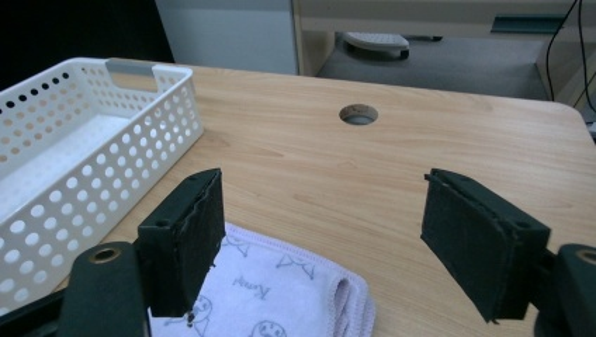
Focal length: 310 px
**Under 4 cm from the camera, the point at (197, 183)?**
No.

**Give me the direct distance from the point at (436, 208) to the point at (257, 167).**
Around 26.1 cm.

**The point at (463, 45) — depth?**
Around 179.9 cm.

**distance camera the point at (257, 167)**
Around 33.7 cm.

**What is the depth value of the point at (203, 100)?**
Around 45.9 cm.

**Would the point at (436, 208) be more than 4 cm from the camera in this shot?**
Yes.

